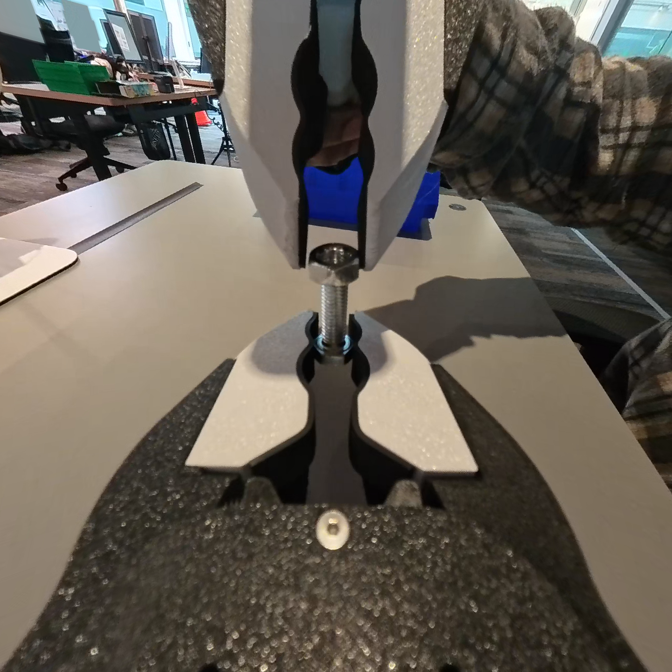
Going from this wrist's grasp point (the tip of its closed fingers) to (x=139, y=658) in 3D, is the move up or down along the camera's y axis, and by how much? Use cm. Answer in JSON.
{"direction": "down", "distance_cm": 5.2}

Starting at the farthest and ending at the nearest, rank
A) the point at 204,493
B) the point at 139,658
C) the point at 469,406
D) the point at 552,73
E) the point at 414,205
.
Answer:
the point at 414,205 > the point at 552,73 > the point at 469,406 > the point at 204,493 > the point at 139,658

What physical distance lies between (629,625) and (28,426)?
14.34 inches

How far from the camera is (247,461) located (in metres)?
0.064

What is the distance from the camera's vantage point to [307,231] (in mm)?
94

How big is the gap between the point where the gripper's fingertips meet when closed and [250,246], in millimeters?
303

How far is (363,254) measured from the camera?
0.314 feet

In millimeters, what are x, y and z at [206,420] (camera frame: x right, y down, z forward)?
(-33, 22, 73)

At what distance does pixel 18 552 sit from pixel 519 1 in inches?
15.56

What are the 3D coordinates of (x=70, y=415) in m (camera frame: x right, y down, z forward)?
(-0.186, 0.055, 0.197)

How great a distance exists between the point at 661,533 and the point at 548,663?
22.7 cm

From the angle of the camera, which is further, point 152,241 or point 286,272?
point 152,241

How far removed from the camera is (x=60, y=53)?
2462 mm

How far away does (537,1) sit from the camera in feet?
10.788

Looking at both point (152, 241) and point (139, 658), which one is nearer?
point (139, 658)

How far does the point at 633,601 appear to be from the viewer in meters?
0.146

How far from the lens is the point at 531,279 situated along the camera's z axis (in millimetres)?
382

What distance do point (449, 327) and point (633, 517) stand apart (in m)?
0.185

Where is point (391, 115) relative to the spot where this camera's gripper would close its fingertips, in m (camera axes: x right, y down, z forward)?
(0.018, -0.059, -0.056)

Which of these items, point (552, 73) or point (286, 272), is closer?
point (552, 73)

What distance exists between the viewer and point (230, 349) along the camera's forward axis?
10.00 inches

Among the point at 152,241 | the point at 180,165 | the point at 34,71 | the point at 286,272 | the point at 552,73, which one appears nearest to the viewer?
the point at 552,73

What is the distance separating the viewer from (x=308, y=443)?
0.072 meters

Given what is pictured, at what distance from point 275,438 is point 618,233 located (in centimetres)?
39.0

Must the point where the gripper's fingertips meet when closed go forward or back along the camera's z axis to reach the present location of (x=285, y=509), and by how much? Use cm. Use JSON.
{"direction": "back", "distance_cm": 9.2}

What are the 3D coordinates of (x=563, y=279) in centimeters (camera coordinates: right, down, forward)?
(155.5, -38.6, 192.6)

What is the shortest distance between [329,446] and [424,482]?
14.1 centimetres
